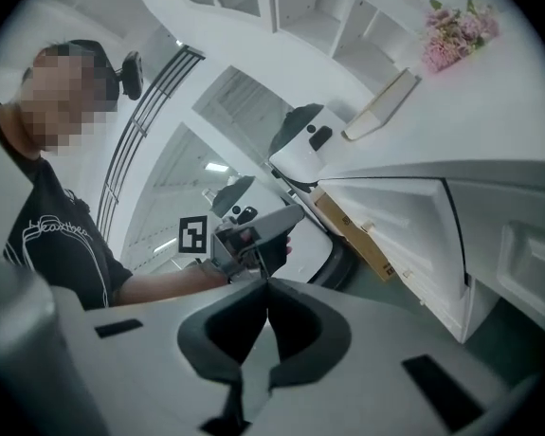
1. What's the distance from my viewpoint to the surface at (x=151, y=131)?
The camera is 1.47 m from the surface at (x=151, y=131).
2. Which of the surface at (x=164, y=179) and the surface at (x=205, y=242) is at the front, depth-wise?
I'd say the surface at (x=205, y=242).
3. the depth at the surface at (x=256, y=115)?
Estimated at 3.10 m.
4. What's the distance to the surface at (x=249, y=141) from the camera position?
The camera is 3.86 m from the surface at (x=249, y=141).
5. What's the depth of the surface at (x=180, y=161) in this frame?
2.35 m or so.
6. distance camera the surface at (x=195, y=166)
About 2.89 m.
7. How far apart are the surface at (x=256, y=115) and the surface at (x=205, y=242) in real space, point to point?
It comes to 3.95 m.
